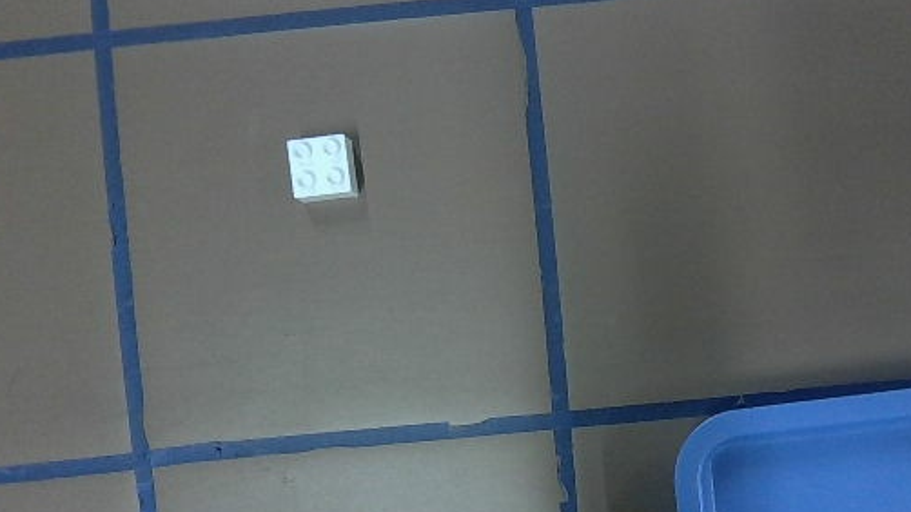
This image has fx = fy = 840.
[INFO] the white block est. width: 0.033 m.
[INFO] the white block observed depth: 0.458 m.
